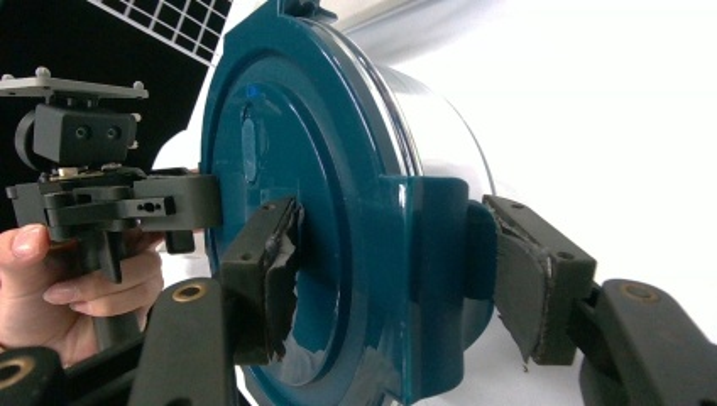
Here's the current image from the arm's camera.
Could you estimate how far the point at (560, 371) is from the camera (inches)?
5.1
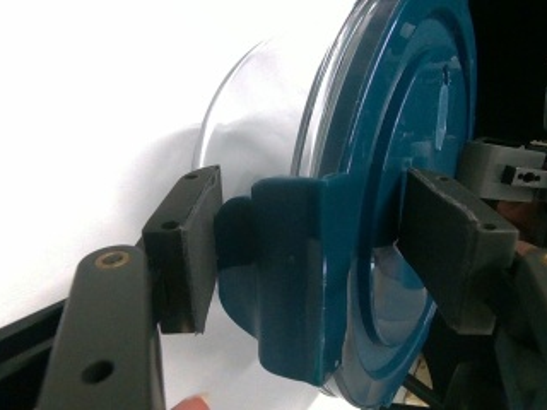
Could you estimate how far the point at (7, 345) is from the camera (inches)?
2.7
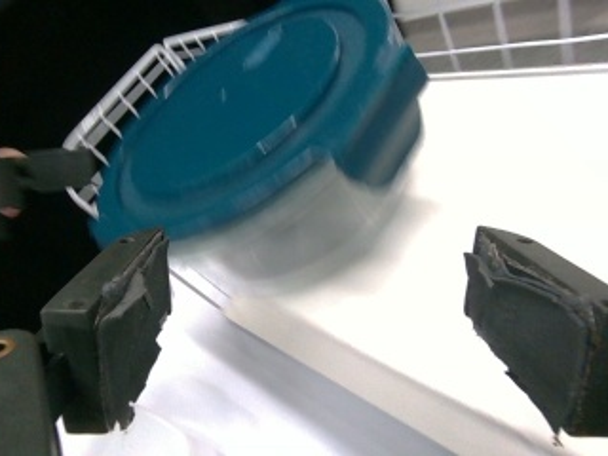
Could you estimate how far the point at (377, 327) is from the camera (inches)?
14.4
